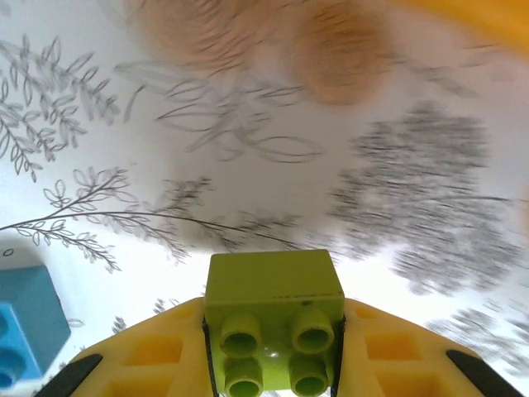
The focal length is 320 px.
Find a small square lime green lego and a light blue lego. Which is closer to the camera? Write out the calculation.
Small square lime green lego: at (274, 303), depth ~ 7.7 cm
Light blue lego: at (34, 322), depth ~ 10.3 cm
Compare the depths: 7.7 < 10.3
Answer: small square lime green lego
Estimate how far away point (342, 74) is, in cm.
9.5
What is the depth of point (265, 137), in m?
0.100
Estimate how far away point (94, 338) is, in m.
0.123
